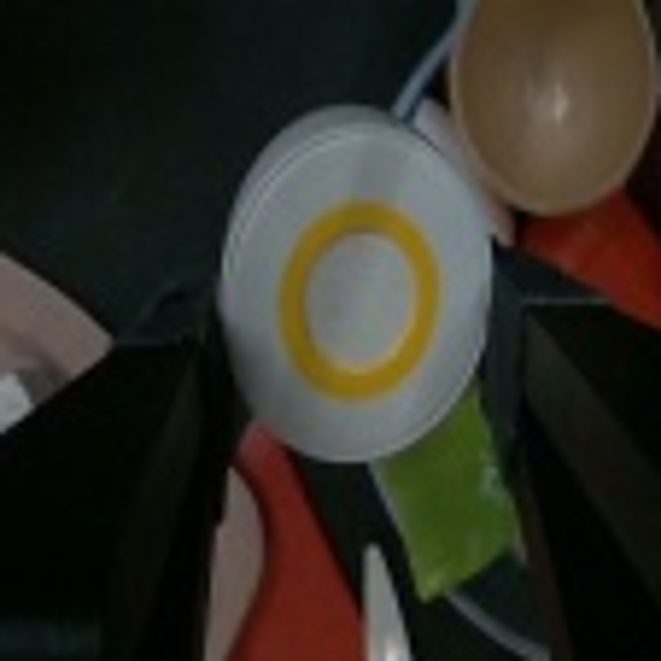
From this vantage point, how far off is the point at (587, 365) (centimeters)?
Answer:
10 cm
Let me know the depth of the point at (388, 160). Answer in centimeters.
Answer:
12 cm
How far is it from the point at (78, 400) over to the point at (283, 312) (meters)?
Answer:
0.04 m
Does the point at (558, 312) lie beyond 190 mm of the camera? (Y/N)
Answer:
N
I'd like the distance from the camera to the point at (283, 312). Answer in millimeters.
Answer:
127 mm
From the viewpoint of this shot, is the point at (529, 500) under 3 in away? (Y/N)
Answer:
N
